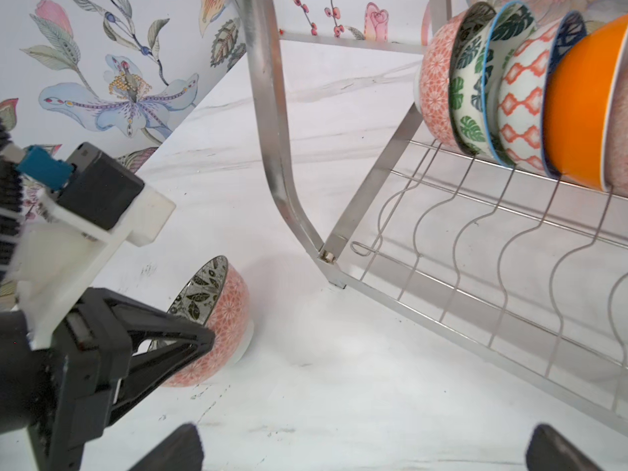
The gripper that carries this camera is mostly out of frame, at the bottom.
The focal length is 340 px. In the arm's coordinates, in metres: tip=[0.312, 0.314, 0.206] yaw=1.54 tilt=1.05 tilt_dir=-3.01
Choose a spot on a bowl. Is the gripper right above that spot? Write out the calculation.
Bowl: at (217, 326)
Going straight down, the gripper lands at: (427, 464)
Offset right in the image ≈ -0.149 m
Offset up in the image ≈ 0.088 m
Image right, in the arm's axes = (cos(yaw), sin(yaw)) = (cos(1.54), sin(1.54)) = (0.031, 1.000)
Image up, in the arm's axes = (-sin(yaw), cos(yaw)) = (-1.000, 0.031)
Move = offset right * image right + offset up * image up = -0.149 * (0.031, 1.000) + 0.088 * (-1.000, 0.031) = (-0.093, -0.146) m
Target = tip + move = (0.312, 0.314) + (-0.093, -0.146) = (0.219, 0.168) m
Distance to move = sqrt((-0.093)^2 + (-0.146)^2) = 0.173 m
Lined up (within 0.02 m)? 0.173 >= 0.02, so no
